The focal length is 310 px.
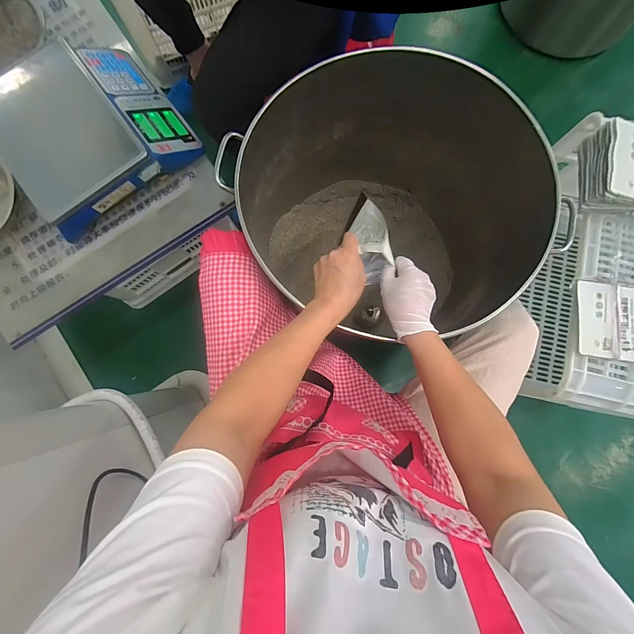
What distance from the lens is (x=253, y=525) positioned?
21.6 centimetres

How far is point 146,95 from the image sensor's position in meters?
0.649

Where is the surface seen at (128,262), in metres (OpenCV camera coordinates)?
(-0.408, -0.118, 0.677)

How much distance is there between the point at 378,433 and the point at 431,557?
254 mm

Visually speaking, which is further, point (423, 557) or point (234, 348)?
point (234, 348)

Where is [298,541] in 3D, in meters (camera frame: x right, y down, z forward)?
(-0.012, 0.148, 0.206)

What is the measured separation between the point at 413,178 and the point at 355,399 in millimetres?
677

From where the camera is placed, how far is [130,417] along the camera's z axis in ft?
1.817

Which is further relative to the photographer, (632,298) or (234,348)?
(632,298)

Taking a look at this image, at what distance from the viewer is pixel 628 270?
1.999ft

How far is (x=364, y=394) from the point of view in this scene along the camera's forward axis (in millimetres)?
589

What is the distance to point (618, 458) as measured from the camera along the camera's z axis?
3.032ft

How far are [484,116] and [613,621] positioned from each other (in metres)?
0.839

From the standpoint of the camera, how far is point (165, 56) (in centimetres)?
103.2

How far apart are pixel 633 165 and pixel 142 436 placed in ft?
3.218

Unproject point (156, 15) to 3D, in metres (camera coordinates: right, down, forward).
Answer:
(-0.415, -0.780, 0.808)

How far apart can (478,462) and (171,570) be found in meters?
0.308

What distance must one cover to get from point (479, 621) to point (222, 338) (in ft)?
1.408

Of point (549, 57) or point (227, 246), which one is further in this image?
point (549, 57)

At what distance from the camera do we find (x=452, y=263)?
0.885 meters

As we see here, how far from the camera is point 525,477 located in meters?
0.315

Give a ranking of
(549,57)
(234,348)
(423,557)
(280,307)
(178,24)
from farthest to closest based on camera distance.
(549,57) > (178,24) > (280,307) > (234,348) > (423,557)

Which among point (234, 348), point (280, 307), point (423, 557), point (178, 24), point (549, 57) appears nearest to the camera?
point (423, 557)
